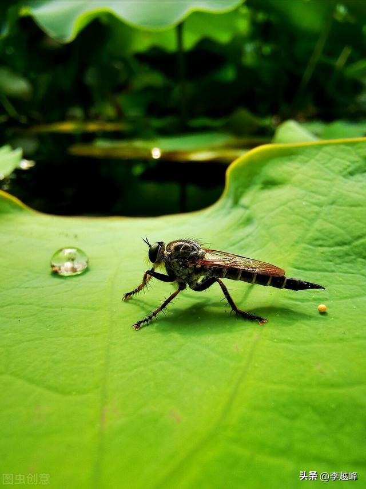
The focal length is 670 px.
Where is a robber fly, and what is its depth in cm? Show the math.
Position in the image: (208, 273)
Edge pixels: (148, 269), (323, 287)
Apparent span = sqrt((323 - 148)^2 + (287 - 269)^2) = 176 px
Physical span: about 2.2 cm
Distance from the camera = focal length * physical span / apparent span = 670 * 2.2 / 176 = 8.4 cm
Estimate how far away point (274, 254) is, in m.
0.084
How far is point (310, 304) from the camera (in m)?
0.075
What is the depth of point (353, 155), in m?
0.091
